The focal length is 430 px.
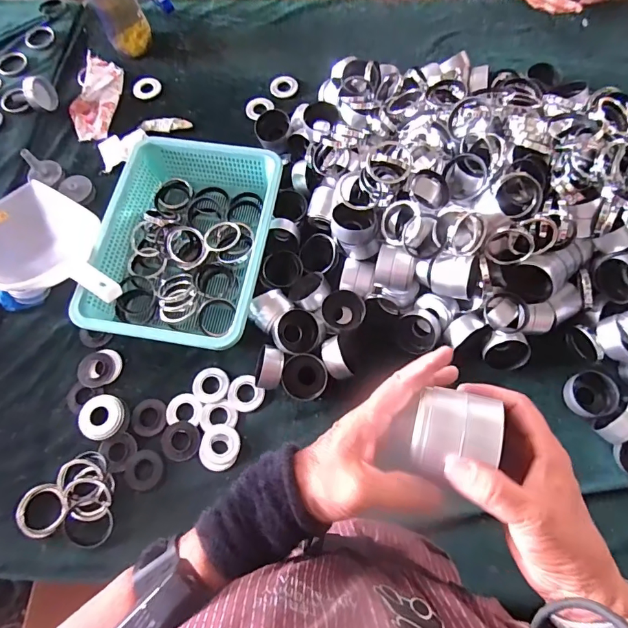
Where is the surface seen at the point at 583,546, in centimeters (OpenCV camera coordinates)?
(16.6, 14.4, 26.8)

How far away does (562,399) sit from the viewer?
682 millimetres

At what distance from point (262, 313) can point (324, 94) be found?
443 millimetres

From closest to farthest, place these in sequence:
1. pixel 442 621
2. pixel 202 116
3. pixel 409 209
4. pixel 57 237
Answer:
pixel 442 621, pixel 409 209, pixel 57 237, pixel 202 116

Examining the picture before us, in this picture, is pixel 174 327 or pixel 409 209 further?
pixel 174 327

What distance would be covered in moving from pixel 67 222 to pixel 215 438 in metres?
0.46

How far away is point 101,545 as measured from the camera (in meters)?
0.62

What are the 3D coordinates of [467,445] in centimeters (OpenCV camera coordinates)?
(10.3, 8.8, 29.1)

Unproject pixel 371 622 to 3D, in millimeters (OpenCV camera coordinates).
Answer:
(31, 168, 236)

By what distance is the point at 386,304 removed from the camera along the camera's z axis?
2.369 ft

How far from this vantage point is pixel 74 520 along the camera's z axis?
62.2 cm

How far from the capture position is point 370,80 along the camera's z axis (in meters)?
0.78

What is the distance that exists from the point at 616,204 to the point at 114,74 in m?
0.95

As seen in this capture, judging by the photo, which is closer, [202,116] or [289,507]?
[289,507]

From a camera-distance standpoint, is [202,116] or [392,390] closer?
[392,390]

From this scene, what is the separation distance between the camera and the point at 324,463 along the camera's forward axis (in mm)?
296

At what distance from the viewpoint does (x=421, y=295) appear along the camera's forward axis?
70.0 cm

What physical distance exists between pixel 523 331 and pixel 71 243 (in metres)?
0.75

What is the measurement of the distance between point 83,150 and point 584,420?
1.03m

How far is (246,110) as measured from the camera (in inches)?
34.60

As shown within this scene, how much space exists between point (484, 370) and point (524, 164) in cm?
32.3

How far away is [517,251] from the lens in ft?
2.12

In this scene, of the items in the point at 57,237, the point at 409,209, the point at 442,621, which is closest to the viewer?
the point at 442,621
